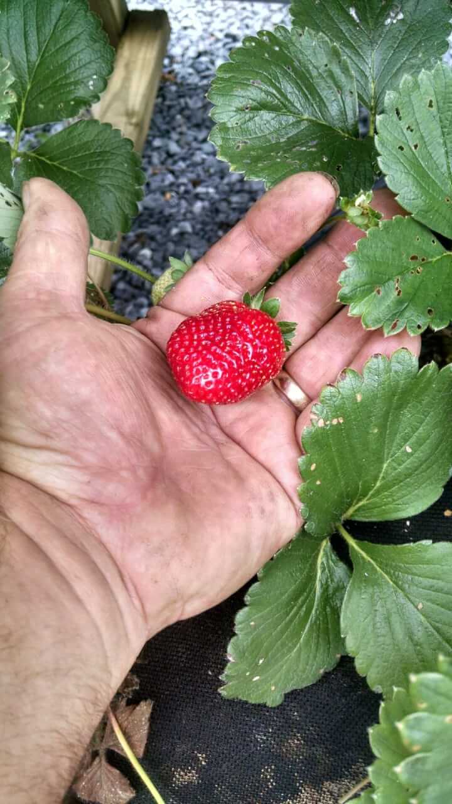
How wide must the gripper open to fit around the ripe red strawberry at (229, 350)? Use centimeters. 3.6 centimeters.
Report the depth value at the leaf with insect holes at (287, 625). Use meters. 0.393 meters.
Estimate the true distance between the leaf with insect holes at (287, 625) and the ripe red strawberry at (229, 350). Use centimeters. 10.9 centimeters.
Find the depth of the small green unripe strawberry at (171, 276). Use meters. 0.451 meters.
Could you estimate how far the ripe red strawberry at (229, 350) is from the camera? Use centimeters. 38.0 centimeters.
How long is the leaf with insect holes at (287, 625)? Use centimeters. 6.9 centimeters.
